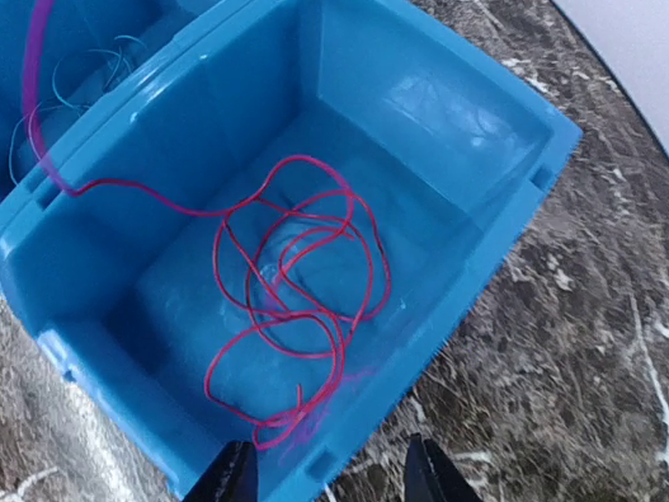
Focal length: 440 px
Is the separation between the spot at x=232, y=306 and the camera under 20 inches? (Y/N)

Y.

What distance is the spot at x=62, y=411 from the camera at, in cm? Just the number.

22.3

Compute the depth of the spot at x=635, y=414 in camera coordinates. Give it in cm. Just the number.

24.6

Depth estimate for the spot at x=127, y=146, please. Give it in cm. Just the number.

15.9

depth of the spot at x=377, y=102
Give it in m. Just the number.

0.242

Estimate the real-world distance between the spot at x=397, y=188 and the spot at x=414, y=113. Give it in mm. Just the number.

57

